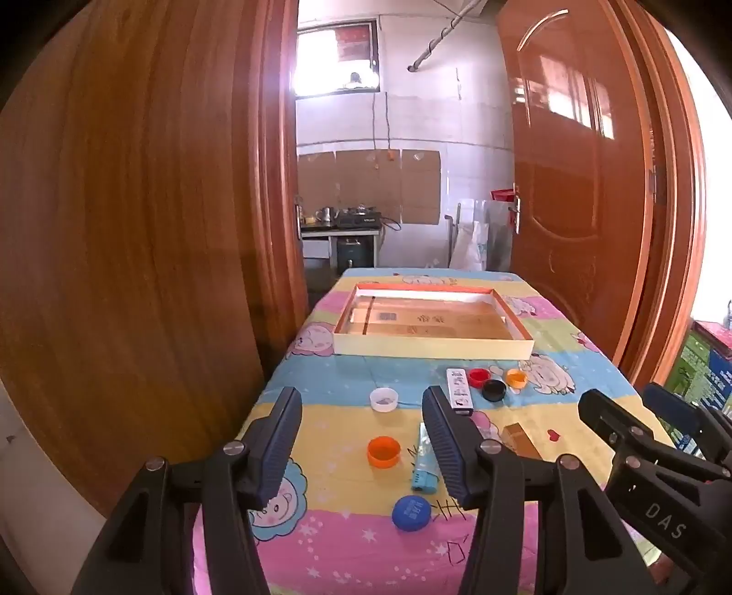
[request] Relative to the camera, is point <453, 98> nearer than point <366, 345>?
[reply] No
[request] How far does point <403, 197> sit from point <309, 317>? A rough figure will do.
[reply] 204 centimeters
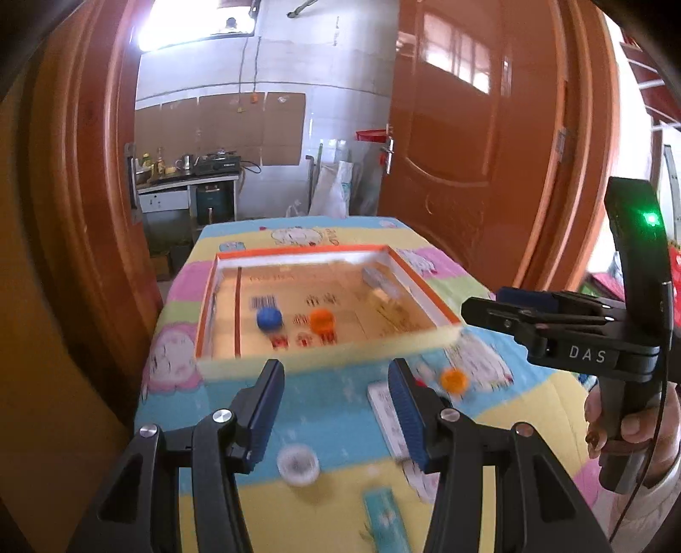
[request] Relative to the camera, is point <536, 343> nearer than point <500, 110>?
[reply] Yes
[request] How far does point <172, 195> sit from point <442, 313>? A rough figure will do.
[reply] 176 centimeters
